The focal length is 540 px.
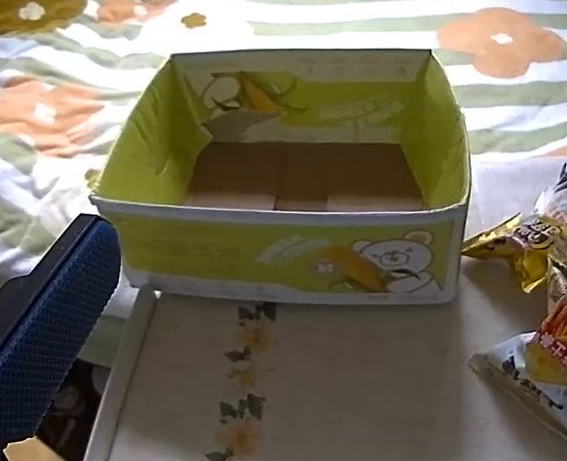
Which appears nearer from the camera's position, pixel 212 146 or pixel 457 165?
pixel 457 165

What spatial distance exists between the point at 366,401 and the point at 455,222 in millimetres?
170

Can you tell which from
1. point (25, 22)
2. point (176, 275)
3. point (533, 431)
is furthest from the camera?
point (25, 22)

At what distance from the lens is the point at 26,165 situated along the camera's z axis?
0.940 metres

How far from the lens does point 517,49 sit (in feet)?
3.607

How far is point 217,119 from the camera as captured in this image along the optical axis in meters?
0.667

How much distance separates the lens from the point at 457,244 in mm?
422

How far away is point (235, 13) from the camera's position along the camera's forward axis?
53.26 inches

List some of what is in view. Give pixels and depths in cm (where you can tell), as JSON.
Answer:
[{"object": "yellow bag", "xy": [515, 238], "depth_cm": 48.0}, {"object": "empty yellow-green cardboard box", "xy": [290, 233], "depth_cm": 42.3}, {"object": "flowered quilt", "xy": [316, 39]}, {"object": "small white table", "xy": [351, 419], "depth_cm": 43.6}, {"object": "orange-stick bag", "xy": [563, 348], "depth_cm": 37.1}]

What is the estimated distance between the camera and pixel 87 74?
3.866 feet

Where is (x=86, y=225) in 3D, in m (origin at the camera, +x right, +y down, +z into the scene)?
(-0.044, 0.001, 0.118)

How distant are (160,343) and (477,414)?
287 millimetres

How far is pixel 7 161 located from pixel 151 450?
0.699 m

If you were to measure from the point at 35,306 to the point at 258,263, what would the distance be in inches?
14.34

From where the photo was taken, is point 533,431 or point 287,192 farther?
point 287,192

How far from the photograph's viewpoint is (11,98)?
1.056 meters

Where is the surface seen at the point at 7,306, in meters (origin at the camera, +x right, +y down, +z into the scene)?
(-0.054, 0.018, 0.097)

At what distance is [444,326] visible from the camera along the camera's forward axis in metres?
0.483
